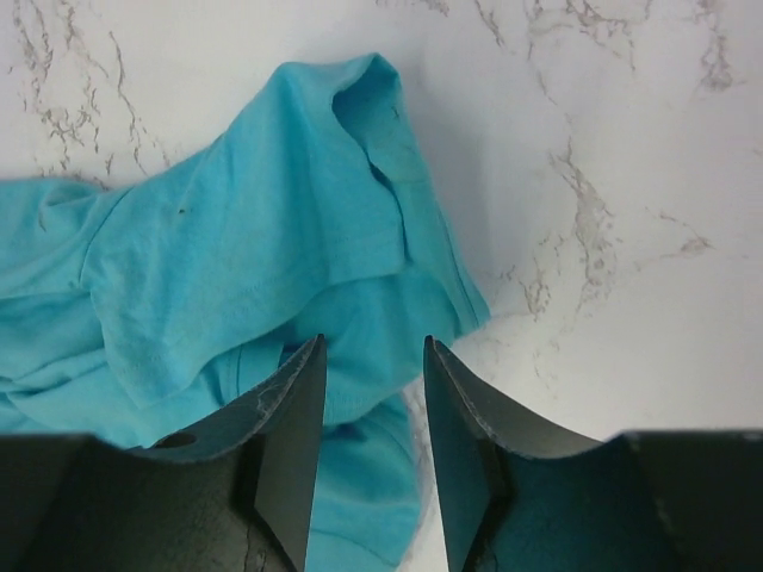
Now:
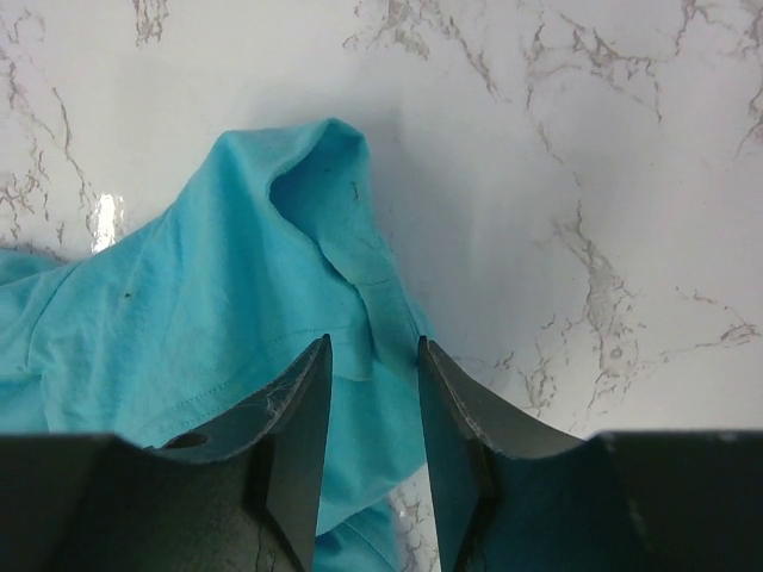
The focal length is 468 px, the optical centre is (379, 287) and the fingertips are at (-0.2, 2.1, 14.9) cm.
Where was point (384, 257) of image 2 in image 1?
[422, 161]
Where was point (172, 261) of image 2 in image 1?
[224, 181]
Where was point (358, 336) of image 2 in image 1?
[395, 236]
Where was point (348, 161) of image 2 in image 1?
[385, 93]
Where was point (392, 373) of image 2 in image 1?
[421, 270]
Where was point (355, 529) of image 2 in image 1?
[379, 423]
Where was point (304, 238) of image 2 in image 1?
[355, 148]
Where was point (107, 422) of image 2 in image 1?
[160, 326]
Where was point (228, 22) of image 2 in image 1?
out of view
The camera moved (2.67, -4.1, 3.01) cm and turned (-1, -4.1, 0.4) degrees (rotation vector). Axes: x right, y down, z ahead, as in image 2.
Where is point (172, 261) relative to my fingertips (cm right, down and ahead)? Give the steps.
Same point in image 1: (224, 181)
Lens distortion: small
Without the rotation = (224, 181) rotated by (1, 4.1, -0.4) degrees = (259, 176)
Shift in x = 259 - 172 = 87 px
Pixels from centre = 259 - 379 = -120 px
Depth = (focal length * move right - pixels from centre * move ahead) / shift = (468 * 2.67 - (-120) * 3.01) / 87 = (1249.56 - (-361.2)) / 87 = 1610.76 / 87 = 18.5 cm
Right of the camera = (x - centre x) * depth / focal length = (172 - 379) * 18.5 / 468 = -8.2 cm
Down from the camera = (y - centre y) * depth / focal length = (261 - 287) * 18.5 / 468 = -1.0 cm
From the fingertips = (right, down, depth) - fingertips = (-8.2, -1.0, 18.5) - (-0.2, 2.1, 14.9) = (-8.0, -3.1, 3.6) cm
Between the fingers? no
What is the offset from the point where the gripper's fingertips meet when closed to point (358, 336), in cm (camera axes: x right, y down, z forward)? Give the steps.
Same point in image 1: (395, 236)
Lens distortion: small
Without the rotation = (395, 236) rotated by (1, 4.1, -0.4) degrees = (428, 227)
Shift in y = 227 - 336 = -109 px
Pixels from centre = 227 - 287 = -60 px
Depth = (focal length * move down - pixels from centre * move ahead) / shift = (468 * (-4.1) - (-60) * 3.01) / (-109) = (-1918.8 - (-180.6)) / (-109) = -1738.2 / (-109) = 15.9 cm
Right of the camera = (x - centre x) * depth / focal length = (358 - 379) * 15.9 / 468 = -0.7 cm
Down from the camera = (y - centre y) * depth / focal length = (336 - 287) * 15.9 / 468 = 1.7 cm
From the fingertips = (right, down, depth) - fingertips = (-0.7, 1.7, 15.9) - (-0.2, 2.1, 14.9) = (-0.5, -0.4, 1.0) cm
Between the fingers? maybe
